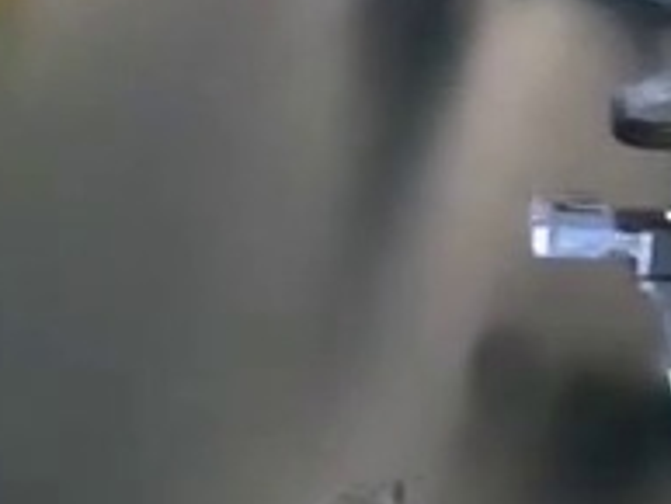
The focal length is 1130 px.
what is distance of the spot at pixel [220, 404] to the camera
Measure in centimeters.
About 47 cm.
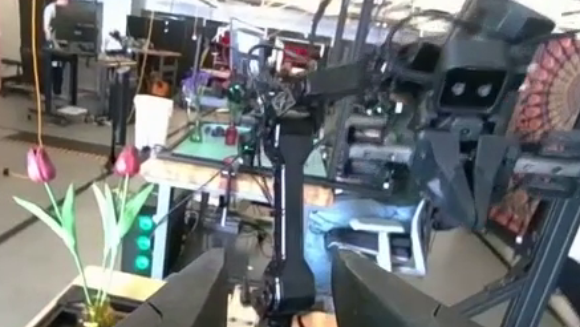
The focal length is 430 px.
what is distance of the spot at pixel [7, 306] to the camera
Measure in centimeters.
About 197 cm.
